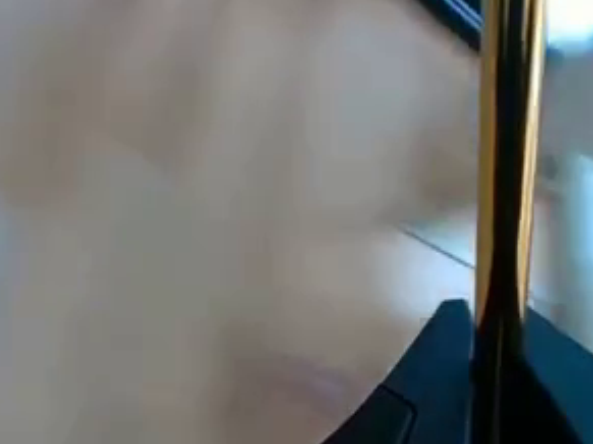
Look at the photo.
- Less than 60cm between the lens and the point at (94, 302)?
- yes
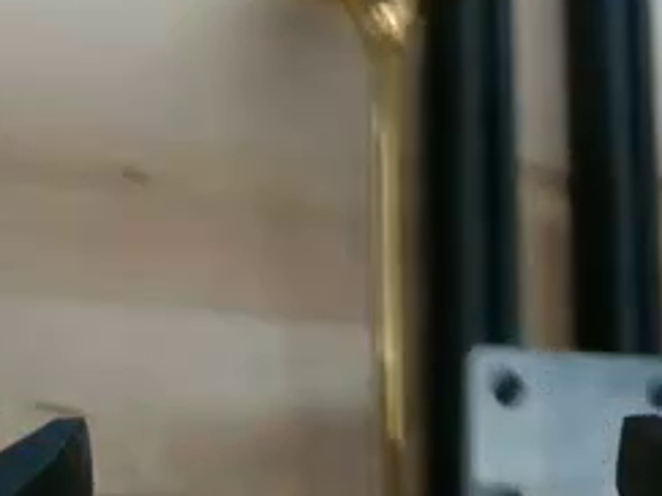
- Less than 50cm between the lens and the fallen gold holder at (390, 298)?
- yes
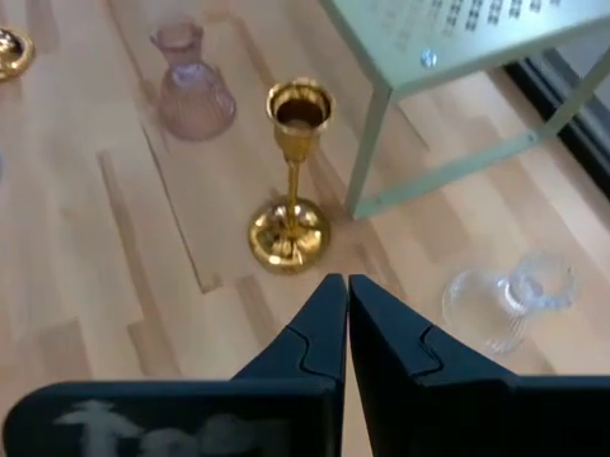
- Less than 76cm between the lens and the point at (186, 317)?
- yes
